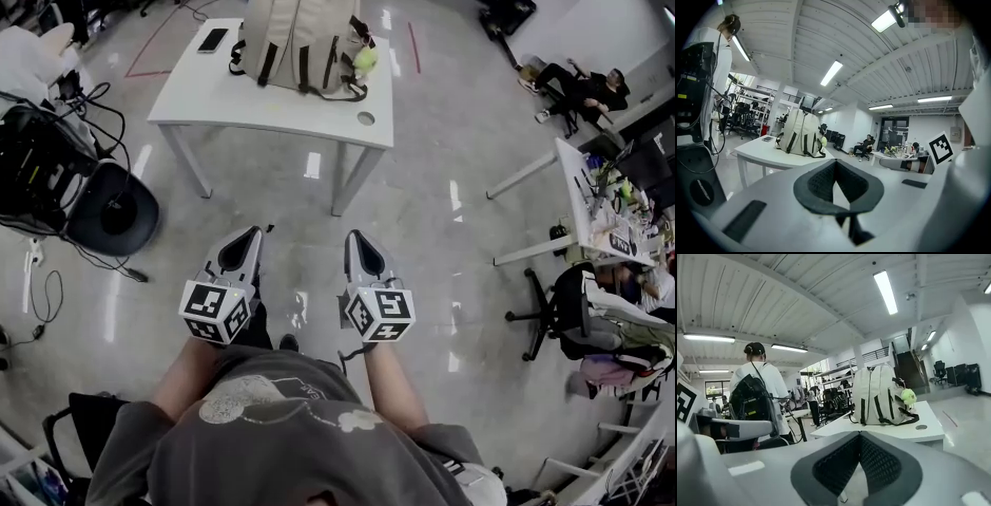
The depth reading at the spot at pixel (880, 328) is 337 centimetres.
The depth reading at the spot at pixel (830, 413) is 348 centimetres.
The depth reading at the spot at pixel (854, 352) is 397 centimetres.
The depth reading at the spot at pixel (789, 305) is 198 centimetres.
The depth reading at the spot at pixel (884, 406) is 56 centimetres.
